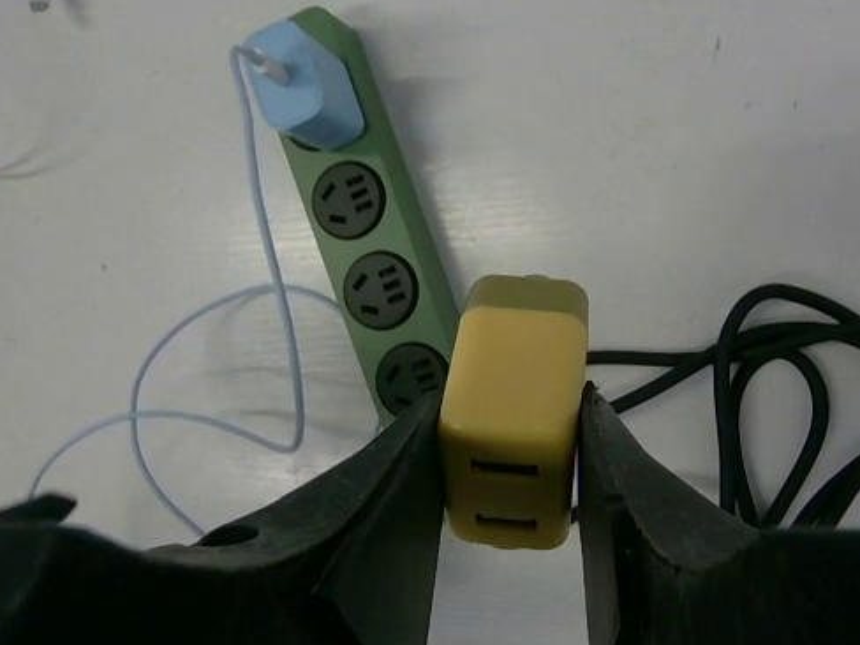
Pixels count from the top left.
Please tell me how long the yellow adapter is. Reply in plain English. It comes to about 0.056 m.
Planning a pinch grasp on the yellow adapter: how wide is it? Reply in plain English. About 0.025 m.
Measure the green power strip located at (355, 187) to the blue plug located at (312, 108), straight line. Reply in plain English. I'd say 0.049 m.
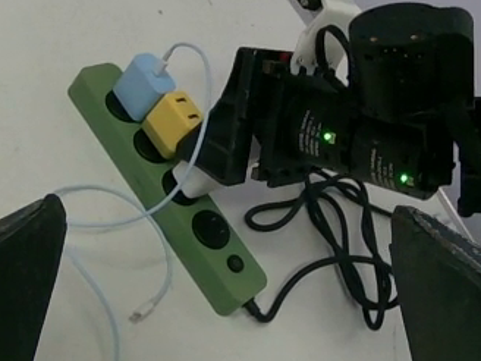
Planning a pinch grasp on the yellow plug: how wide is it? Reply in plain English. About 0.048 m.
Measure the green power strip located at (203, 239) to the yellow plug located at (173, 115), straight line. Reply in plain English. I'd say 0.106 m.
